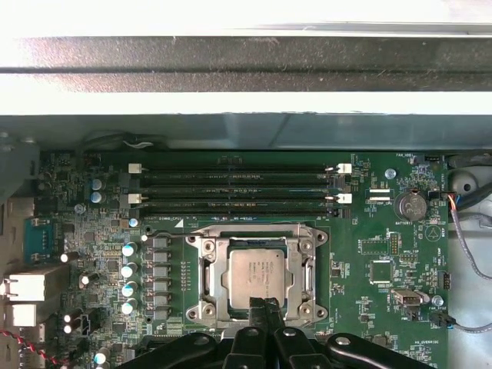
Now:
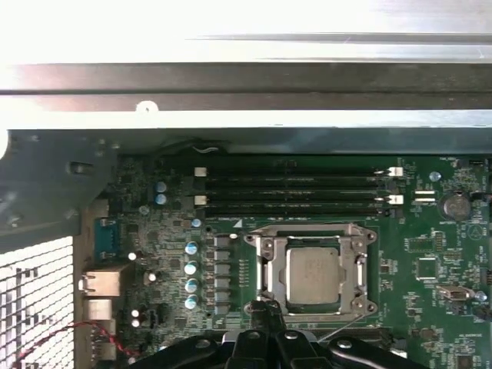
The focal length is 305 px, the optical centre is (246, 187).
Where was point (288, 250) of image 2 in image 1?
[231, 252]
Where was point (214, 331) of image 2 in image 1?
[154, 337]
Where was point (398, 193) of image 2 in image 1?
[349, 191]
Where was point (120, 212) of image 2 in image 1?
[54, 211]
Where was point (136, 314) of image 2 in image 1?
[68, 320]
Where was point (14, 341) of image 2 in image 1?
out of view
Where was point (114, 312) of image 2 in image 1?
[43, 318]
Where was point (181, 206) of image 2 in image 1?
[119, 205]
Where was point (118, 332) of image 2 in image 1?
[51, 338]
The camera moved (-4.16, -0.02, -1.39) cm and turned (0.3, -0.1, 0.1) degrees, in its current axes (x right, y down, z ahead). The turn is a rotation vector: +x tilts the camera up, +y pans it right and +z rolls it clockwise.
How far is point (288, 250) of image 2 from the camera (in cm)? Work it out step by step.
In image 1: (231, 252)
Lens distortion: small
Corrected for the turn = (231, 252) rotated by (-0.3, 0.1, -0.1) degrees = (232, 254)
Shift in x = 232 - 288 = -56 px
Pixels from centre = 232 - 246 = -14 px
Depth = (focal length × move right - pixels from centre × move ahead) / shift = (305 × (-4.16) - (-14) × (-1.39)) / (-56) = (-1268.8 - 19.46) / (-56) = -1288.26 / (-56) = 23.0 cm
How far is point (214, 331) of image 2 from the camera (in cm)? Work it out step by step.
In image 1: (154, 337)
Lens distortion: small
Corrected for the turn = (154, 337) rotated by (-0.3, 0.1, -0.1) degrees = (155, 339)
Shift in x = 155 - 214 = -59 px
Pixels from centre = 155 - 246 = -91 px
Depth = (focal length × move right - pixels from centre × move ahead) / shift = (305 × (-4.16) - (-91) × (-1.39)) / (-59) = (-1268.8 - 126.49) / (-59) = -1395.29 / (-59) = 23.6 cm
